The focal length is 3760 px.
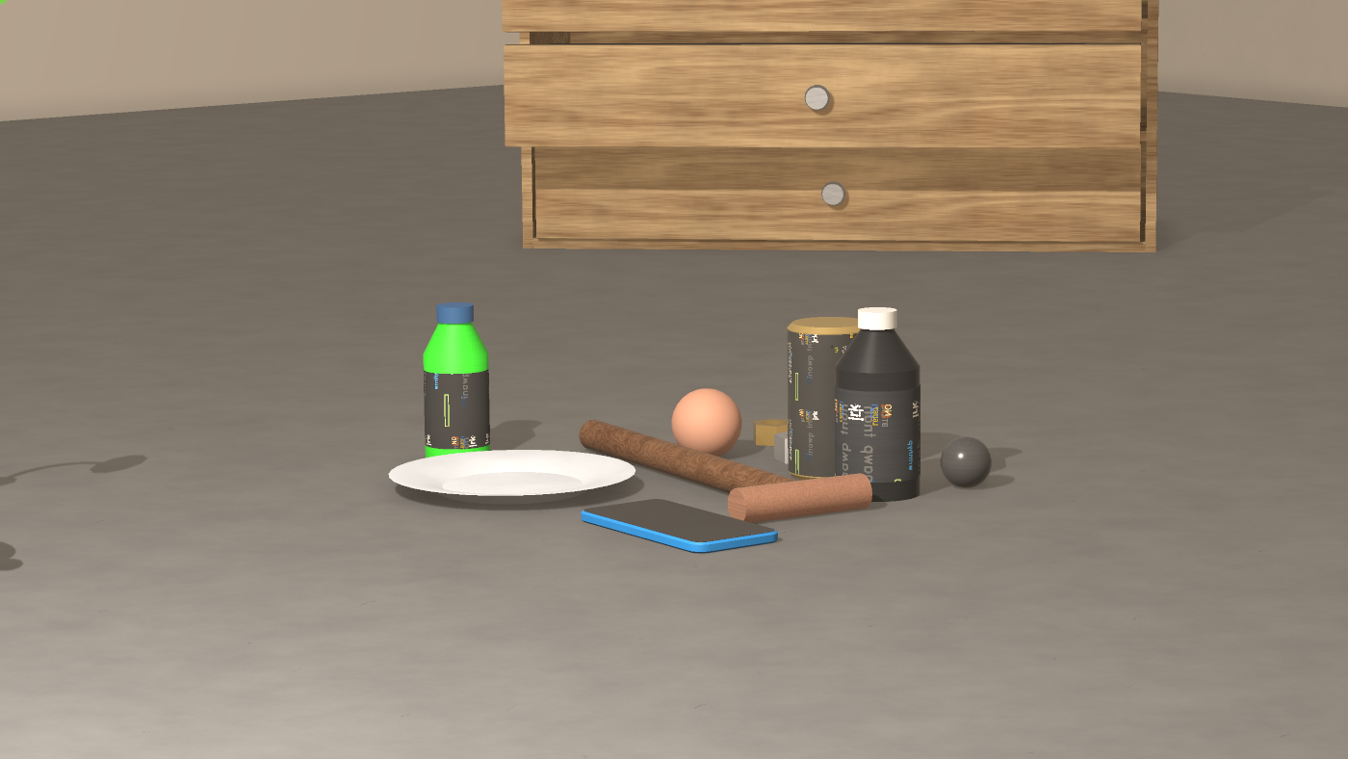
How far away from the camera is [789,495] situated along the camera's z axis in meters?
2.777

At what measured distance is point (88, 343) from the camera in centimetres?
367.9

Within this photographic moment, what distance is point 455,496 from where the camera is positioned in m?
2.862

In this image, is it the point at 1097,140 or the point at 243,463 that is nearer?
the point at 243,463

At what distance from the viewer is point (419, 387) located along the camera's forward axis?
3.396 metres

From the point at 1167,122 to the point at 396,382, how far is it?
2610 millimetres

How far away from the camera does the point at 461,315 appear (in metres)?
2.999

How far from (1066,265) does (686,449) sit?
1321 millimetres

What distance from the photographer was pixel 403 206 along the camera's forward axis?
479.6 cm

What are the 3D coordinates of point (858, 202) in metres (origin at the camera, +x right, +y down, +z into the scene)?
(0.211, -0.202, 4.297)

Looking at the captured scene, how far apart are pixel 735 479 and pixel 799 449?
3.72 inches

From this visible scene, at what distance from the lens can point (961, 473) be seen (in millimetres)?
2882

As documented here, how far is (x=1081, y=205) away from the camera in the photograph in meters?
4.265

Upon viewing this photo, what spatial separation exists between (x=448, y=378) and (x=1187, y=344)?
2.973 ft

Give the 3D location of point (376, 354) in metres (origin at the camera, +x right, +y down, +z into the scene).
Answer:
(-0.284, -0.023, 3.588)

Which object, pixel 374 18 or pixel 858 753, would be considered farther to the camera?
pixel 374 18
